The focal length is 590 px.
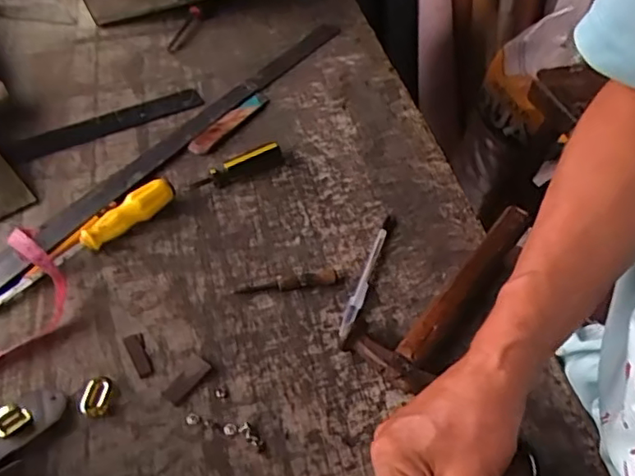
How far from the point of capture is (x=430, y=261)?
22.73 inches

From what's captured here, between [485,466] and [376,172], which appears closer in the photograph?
[485,466]

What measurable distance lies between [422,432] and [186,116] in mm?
535

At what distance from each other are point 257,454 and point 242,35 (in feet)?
2.073

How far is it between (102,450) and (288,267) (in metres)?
0.225

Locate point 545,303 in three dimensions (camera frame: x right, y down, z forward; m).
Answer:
(0.132, 0.038, 0.337)

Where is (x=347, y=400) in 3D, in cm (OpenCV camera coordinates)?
(2.5, 13.2, 47.8)

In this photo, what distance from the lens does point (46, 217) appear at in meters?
0.632

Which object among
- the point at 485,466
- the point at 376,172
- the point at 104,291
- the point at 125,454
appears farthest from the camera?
the point at 376,172

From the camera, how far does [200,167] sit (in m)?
0.678

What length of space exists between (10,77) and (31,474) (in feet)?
1.777

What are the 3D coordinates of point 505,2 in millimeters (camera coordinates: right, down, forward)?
(674, -842, 2099)

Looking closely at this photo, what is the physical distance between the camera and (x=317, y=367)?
19.76 inches

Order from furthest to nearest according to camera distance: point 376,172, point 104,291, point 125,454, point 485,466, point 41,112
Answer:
point 41,112
point 376,172
point 104,291
point 125,454
point 485,466

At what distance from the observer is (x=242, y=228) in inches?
24.01

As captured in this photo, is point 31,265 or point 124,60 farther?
point 124,60

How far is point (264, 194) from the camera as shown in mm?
645

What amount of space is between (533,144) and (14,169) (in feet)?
3.908

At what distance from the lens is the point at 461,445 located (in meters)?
0.316

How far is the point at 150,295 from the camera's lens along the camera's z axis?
555 mm

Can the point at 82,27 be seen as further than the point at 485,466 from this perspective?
Yes

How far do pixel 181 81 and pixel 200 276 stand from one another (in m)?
0.340

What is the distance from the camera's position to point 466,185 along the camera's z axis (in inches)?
66.62
